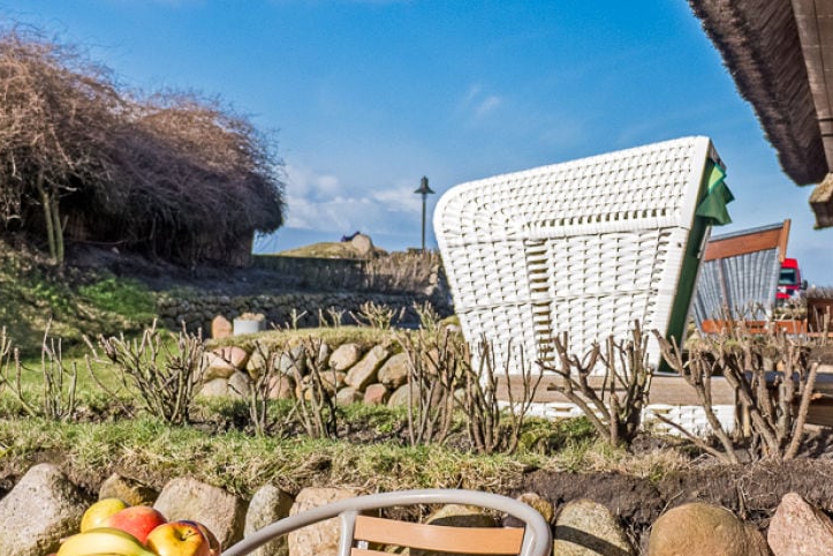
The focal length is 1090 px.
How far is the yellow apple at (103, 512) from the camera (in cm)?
179.6
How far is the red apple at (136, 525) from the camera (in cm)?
171.2
